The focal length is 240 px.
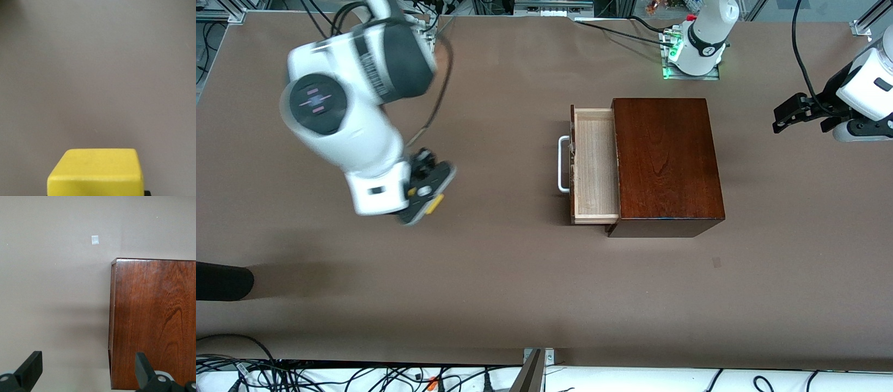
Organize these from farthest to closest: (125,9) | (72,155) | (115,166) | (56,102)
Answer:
(56,102) → (125,9) → (72,155) → (115,166)

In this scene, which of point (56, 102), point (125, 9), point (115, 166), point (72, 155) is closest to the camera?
point (115, 166)

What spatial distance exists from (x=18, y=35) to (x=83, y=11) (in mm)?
138

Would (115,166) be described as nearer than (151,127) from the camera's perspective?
Yes

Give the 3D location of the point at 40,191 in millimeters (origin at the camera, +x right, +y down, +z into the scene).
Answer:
(-131, 213, 533)

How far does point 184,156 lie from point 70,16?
0.375 meters

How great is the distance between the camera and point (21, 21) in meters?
0.499

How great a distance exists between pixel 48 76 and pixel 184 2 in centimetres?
30.8

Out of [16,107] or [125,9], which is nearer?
[125,9]

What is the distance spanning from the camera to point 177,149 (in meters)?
0.492

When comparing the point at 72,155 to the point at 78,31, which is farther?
the point at 78,31

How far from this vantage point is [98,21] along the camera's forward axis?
1.585 feet

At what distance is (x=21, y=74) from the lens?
51.0 centimetres

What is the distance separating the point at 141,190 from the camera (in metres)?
0.119

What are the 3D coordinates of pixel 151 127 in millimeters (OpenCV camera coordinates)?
(113, 63, 493)

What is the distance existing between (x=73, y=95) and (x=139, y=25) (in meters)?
0.195

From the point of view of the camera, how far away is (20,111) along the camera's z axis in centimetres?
51.8

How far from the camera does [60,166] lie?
13.6 cm

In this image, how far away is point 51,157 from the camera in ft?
1.713

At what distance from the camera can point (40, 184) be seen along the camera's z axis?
1.743ft

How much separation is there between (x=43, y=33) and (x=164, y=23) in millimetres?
242

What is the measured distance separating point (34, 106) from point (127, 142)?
0.695 ft

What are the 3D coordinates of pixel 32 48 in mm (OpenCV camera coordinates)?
(-132, -100, 502)
